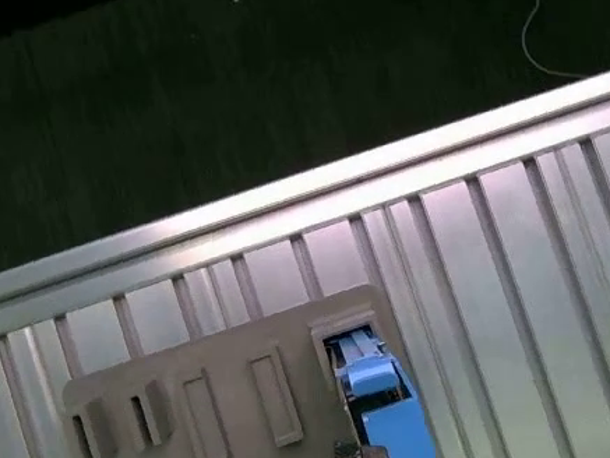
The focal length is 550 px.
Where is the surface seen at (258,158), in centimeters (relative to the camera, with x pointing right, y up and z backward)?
(-9.8, 15.1, -118.9)

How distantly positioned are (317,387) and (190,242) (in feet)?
0.40

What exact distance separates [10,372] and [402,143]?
290 mm

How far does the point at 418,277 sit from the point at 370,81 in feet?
3.02

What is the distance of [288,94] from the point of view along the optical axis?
1.20 metres

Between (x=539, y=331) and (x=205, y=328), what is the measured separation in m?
0.21

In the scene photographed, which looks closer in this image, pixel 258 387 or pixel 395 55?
pixel 258 387

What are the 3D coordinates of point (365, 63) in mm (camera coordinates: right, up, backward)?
(132, 362, -1205)

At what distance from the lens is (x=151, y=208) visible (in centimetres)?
118.6

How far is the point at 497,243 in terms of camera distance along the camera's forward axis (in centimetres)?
35.2

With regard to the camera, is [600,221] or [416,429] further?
[600,221]

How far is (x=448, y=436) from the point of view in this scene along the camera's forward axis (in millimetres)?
344

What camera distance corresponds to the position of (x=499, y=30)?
47.40 inches

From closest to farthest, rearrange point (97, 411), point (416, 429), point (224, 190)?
point (416, 429) < point (97, 411) < point (224, 190)

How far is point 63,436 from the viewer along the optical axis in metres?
0.35

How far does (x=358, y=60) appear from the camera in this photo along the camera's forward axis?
120.6 centimetres

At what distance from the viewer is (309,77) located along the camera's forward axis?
47.42 inches
